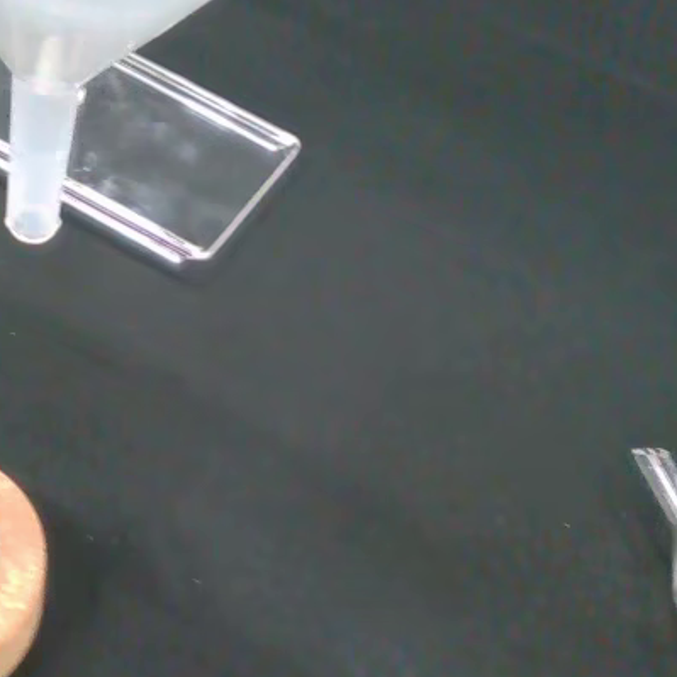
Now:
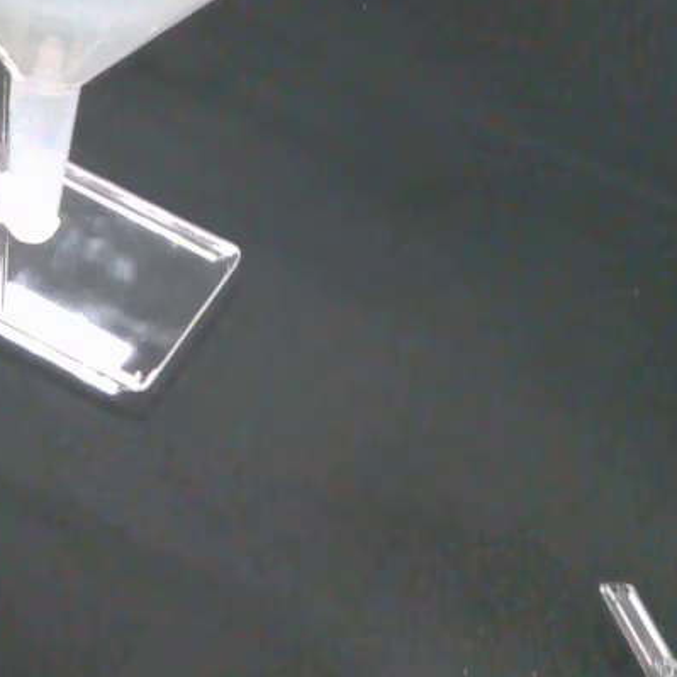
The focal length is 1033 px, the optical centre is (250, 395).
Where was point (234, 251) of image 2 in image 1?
[294, 142]
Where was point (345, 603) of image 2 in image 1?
[388, 453]
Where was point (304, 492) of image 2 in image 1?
[352, 357]
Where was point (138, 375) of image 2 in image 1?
[199, 247]
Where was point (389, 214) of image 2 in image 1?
[441, 115]
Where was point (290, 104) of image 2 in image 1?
[348, 12]
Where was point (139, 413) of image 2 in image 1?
[200, 280]
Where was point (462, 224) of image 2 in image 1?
[512, 127]
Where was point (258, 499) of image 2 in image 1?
[309, 361]
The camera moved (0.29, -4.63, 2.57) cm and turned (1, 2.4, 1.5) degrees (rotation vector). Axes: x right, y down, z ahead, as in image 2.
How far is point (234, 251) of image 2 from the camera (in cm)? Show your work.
In image 1: (294, 142)
Lens distortion: small
Corrected for the turn = (294, 142) rotated by (-1, -2.4, -1.5) degrees = (244, 161)
Parallax in y = 161 - 251 = -90 px
Pixels from centre = 161 - 395 = -234 px
Depth = (focal length * move down - pixels from centre * move ahead) / parallax = (1033 * (-4.63) - (-234) * 2.57) / (-90) = (-4782.79 - (-601.38)) / (-90) = -4181.41 / (-90) = 46.5 cm
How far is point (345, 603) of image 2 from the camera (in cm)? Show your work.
In image 1: (388, 453)
Lens distortion: small
Corrected for the turn = (388, 453) rotated by (-1, -2.4, -1.5) degrees = (346, 468)
Parallax in y = 468 - 603 = -135 px
Pixels from centre = 468 - 395 = 73 px
Depth = (focal length * move down - pixels from centre * move ahead) / parallax = (1033 * (-4.63) - 73 * 2.57) / (-135) = (-4782.79 - 187.61) / (-135) = -4970.4 / (-135) = 36.8 cm
